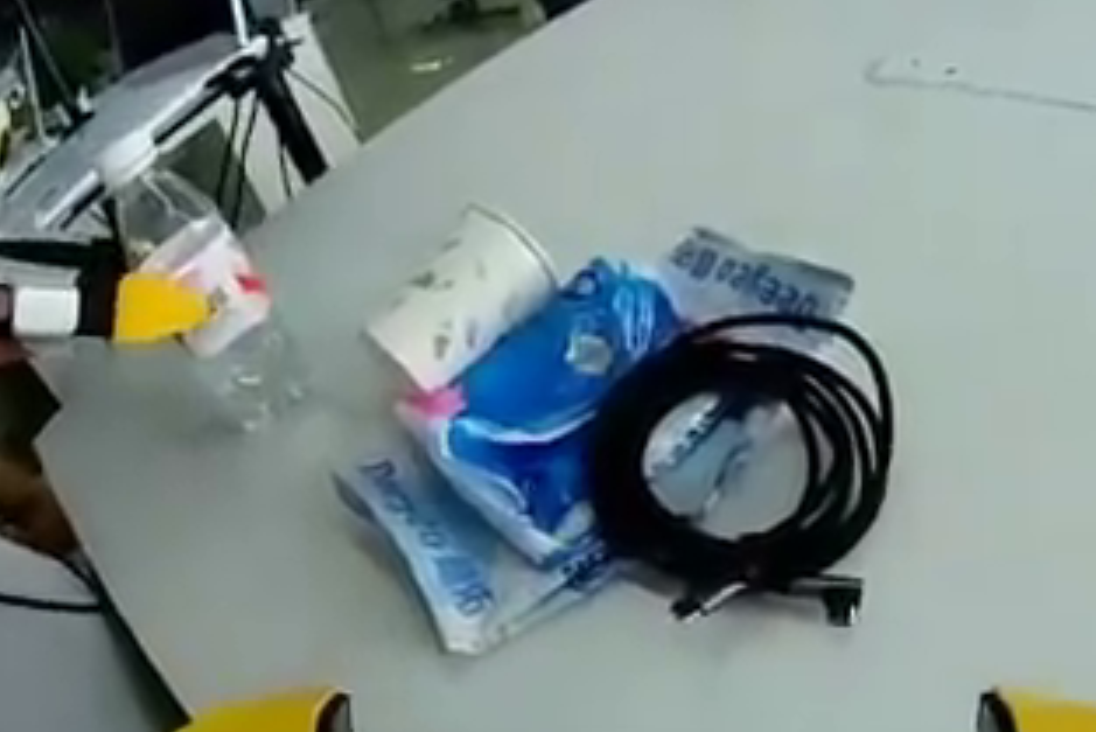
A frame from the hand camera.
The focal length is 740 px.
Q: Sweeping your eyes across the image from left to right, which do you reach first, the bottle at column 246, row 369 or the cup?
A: the bottle
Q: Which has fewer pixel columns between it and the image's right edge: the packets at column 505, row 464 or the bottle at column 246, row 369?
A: the packets
